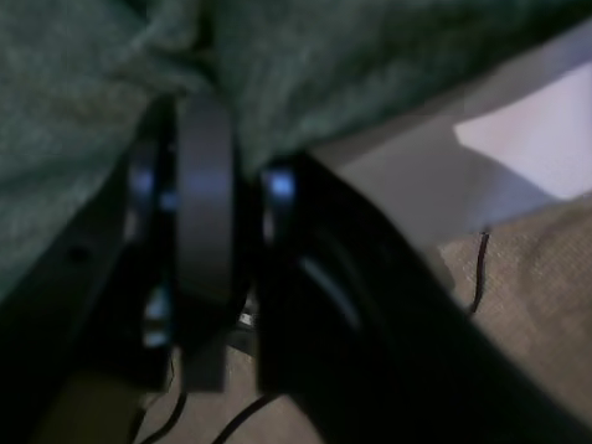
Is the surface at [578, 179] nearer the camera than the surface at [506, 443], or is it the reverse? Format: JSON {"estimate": "surface at [506, 443]"}
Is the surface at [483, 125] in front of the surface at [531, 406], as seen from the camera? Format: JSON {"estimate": false}
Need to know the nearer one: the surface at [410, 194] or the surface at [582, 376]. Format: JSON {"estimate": "surface at [410, 194]"}
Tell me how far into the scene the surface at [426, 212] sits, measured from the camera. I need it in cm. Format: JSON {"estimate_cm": 14.1}
